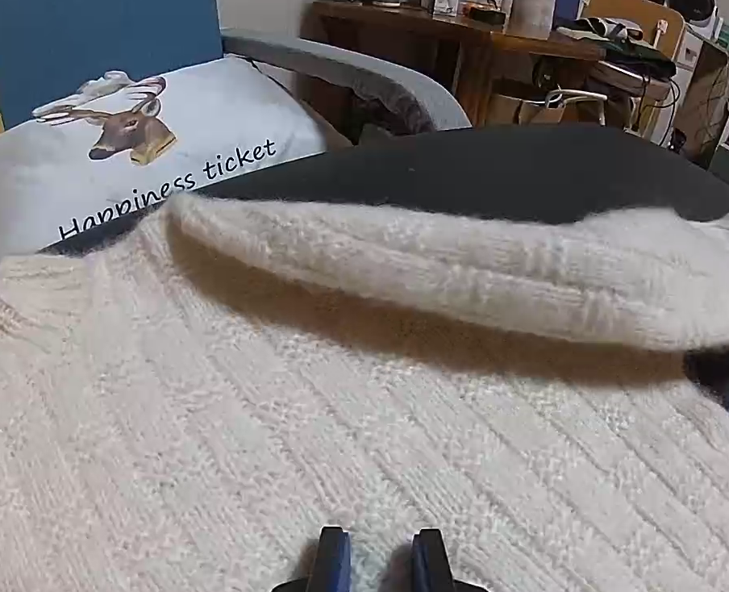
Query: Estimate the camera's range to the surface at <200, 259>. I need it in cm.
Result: The camera is 19 cm from the surface at <200, 259>.
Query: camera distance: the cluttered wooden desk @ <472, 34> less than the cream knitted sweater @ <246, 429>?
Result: no
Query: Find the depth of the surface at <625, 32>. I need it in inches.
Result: About 51 in from the camera.
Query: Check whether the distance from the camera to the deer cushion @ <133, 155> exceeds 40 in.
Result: no
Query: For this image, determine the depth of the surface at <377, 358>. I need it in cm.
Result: I'd estimate 16 cm.
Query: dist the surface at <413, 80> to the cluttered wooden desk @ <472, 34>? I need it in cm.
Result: roughly 40 cm
